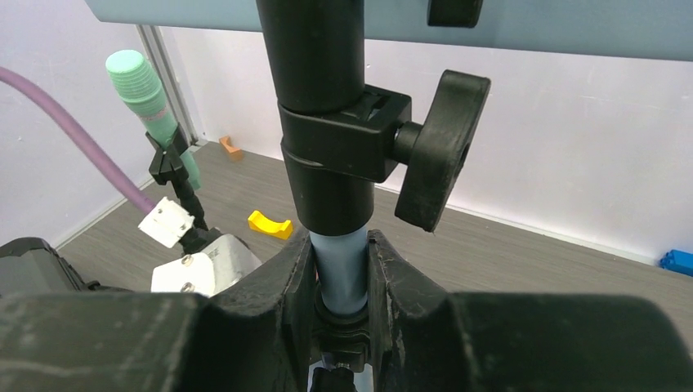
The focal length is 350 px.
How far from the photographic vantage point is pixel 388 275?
93 millimetres

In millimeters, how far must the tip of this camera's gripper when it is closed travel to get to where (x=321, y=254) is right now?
32

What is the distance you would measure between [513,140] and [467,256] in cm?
19.8

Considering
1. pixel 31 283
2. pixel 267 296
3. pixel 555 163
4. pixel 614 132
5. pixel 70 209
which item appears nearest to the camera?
pixel 267 296

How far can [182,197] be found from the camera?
18.30 inches

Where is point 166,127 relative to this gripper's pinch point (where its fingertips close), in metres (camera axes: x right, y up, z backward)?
(-0.217, 0.100, -0.275)

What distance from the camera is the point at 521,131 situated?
21.26 inches

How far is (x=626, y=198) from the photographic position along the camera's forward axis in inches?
20.95

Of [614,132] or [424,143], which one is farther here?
[614,132]

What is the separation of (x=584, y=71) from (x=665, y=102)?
0.102 m

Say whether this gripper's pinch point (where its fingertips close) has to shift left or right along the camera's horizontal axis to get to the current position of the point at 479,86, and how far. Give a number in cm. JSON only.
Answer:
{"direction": "right", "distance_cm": 3.3}

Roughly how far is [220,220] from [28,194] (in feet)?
1.096

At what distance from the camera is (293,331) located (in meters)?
0.084

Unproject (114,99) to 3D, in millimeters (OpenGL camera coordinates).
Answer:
(-473, 198, -708)

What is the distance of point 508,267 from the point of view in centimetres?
55.3

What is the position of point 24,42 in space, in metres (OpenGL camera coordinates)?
(-0.516, 0.246, -0.559)

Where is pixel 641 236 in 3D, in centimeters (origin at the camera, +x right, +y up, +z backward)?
(46.6, -6.3, -55.7)

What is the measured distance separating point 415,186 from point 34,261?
56.0 cm

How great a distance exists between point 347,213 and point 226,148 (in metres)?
0.757

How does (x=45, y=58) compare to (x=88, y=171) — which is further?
(x=88, y=171)

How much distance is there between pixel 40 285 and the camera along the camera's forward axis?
42.0cm

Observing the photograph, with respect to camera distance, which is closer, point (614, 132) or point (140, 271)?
point (614, 132)

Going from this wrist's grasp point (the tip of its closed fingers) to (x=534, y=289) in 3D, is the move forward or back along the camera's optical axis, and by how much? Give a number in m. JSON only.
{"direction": "forward", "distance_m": 0.371}

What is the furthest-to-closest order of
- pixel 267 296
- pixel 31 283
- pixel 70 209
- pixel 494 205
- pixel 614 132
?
pixel 70 209, pixel 494 205, pixel 614 132, pixel 31 283, pixel 267 296

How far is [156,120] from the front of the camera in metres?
0.407

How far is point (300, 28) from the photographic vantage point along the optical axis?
0.230ft

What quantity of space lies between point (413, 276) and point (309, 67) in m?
0.057
